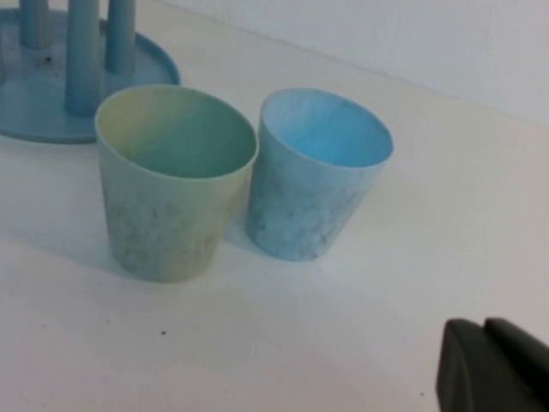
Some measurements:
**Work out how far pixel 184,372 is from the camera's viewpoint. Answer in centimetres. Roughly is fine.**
25 centimetres.

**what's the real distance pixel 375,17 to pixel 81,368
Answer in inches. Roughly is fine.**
18 inches.

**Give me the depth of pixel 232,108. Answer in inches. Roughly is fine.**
11 inches.

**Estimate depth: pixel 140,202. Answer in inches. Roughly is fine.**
10 inches.

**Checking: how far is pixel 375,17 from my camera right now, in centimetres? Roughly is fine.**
54 centimetres.

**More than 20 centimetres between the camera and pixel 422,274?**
Yes.

